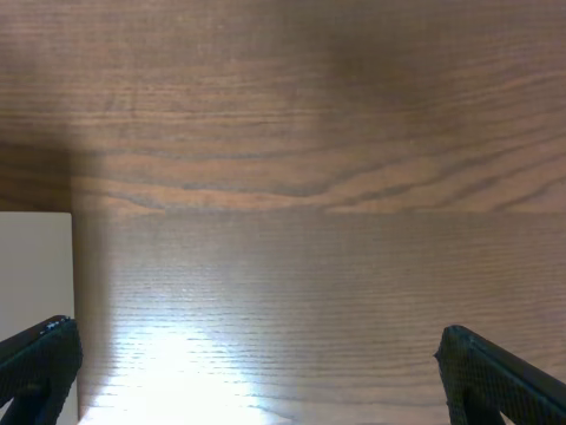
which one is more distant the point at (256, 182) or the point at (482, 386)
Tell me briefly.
The farther one is the point at (256, 182).

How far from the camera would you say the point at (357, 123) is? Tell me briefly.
That's 0.338 m.

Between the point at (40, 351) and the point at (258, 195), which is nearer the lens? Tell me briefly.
The point at (40, 351), by the look of it.

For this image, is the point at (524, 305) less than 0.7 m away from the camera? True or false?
true

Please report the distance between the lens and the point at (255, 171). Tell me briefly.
About 0.333 m from the camera.

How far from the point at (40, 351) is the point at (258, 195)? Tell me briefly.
Estimated: 0.260 m.

